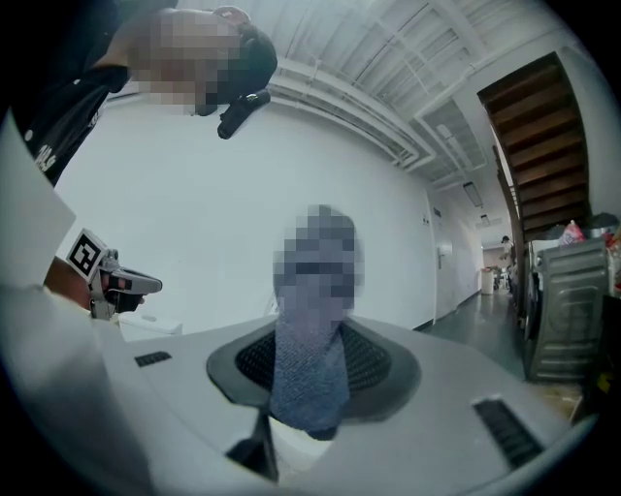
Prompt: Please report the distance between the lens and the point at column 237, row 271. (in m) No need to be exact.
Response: 0.80

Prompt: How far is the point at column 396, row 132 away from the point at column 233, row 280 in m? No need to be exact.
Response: 2.03

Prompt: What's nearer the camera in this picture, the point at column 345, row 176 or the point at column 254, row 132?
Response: point at column 254, row 132

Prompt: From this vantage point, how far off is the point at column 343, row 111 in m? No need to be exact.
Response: 1.29

